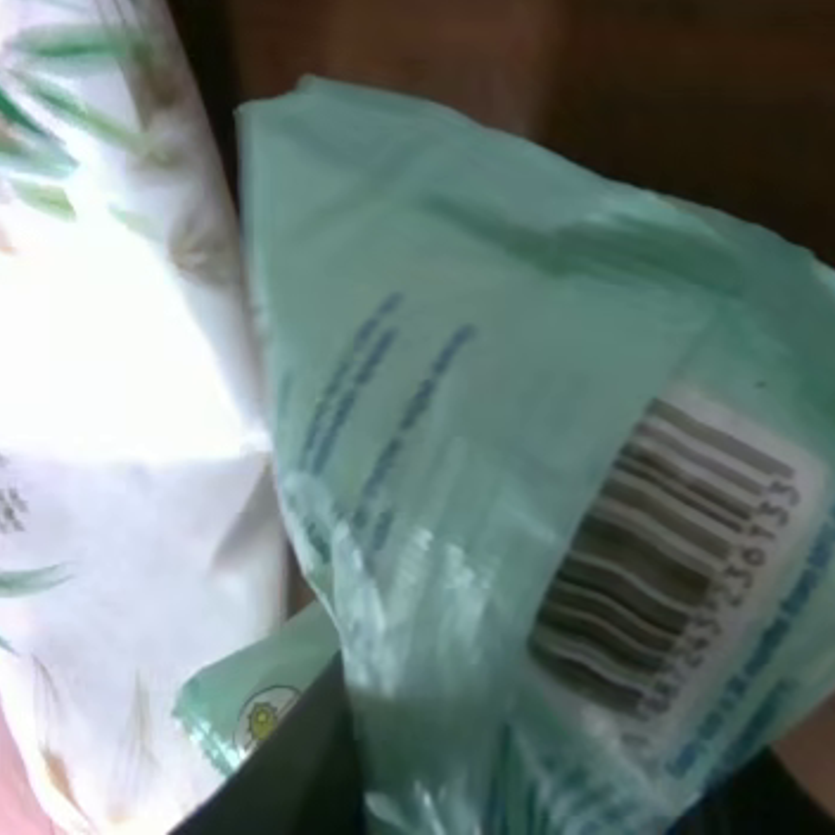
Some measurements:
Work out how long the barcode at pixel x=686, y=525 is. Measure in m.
0.028 m
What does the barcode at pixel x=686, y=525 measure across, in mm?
14 mm
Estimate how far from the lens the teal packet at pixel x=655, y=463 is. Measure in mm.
63 mm
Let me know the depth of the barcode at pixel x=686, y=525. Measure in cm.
6.3 cm
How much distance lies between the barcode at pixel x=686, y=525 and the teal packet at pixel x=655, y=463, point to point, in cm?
0.6 cm
